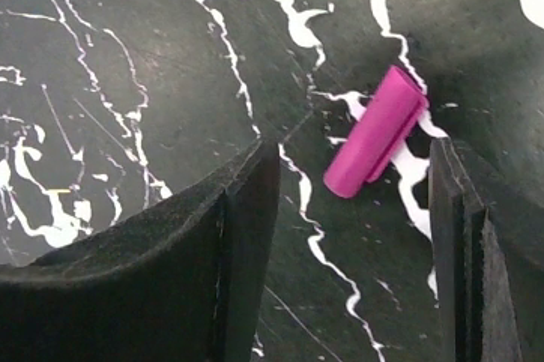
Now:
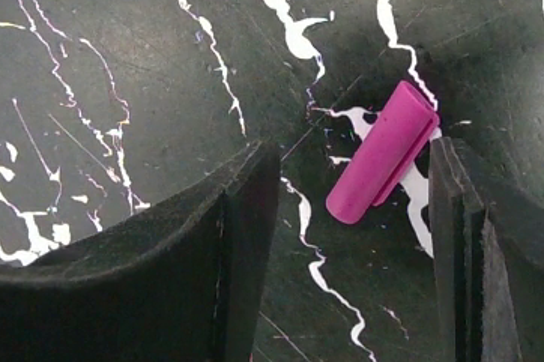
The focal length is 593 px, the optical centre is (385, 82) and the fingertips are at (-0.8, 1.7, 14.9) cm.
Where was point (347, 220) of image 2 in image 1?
[344, 194]
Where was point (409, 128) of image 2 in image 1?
[400, 110]
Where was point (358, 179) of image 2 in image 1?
[353, 158]
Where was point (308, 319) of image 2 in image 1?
[308, 291]
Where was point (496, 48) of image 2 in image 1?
[479, 37]
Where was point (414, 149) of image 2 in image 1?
[404, 130]
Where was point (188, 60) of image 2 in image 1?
[201, 48]
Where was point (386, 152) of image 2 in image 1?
[379, 133]
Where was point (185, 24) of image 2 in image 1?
[199, 16]
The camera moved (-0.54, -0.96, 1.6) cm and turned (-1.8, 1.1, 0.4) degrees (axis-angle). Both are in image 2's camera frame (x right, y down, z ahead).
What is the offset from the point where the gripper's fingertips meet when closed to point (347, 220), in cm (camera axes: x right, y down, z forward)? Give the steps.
Same point in image 1: (344, 194)
Lens distortion: small
Without the rotation = (344, 194) rotated by (1.8, -1.1, -0.4) degrees = (334, 175)
Disparity in y = 175 - 220 = -45 px
Pixels from centre = 175 - 82 = 93 px
Depth = (focal length * move down - pixels from centre * move ahead) / disparity = (593 * (-0.96) - 93 * 1.6) / (-45) = (-569.28 - 148.8) / (-45) = -718.08 / (-45) = 16.0 cm
Right of the camera = (x - centre x) * depth / focal length = (347 - 385) * 16.0 / 593 = -1.0 cm
Down from the camera = (y - centre y) * depth / focal length = (220 - 82) * 16.0 / 593 = 3.7 cm
Offset = (right, down, depth) - fingertips = (-1.0, 3.7, 16.0) - (-0.8, 1.7, 14.9) = (-0.2, 2.0, 1.1) cm
Is that point where the fingertips would close? no
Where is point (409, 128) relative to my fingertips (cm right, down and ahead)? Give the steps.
Same point in image 1: (400, 110)
Lens distortion: small
Without the rotation = (400, 110) rotated by (1.8, -1.1, -0.4) degrees = (389, 91)
Disparity in y = 91 - 128 = -37 px
Pixels from centre = 91 - 82 = 9 px
Depth = (focal length * move down - pixels from centre * move ahead) / disparity = (593 * (-0.96) - 9 * 1.6) / (-37) = (-569.28 - 14.4) / (-37) = -583.68 / (-37) = 15.8 cm
Right of the camera = (x - centre x) * depth / focal length = (409 - 385) * 15.8 / 593 = 0.6 cm
Down from the camera = (y - centre y) * depth / focal length = (128 - 82) * 15.8 / 593 = 1.2 cm
Offset = (right, down, depth) - fingertips = (0.6, 1.2, 15.8) - (-0.8, 1.7, 14.9) = (1.4, -0.5, 0.9) cm
Is that point where the fingertips would close? maybe
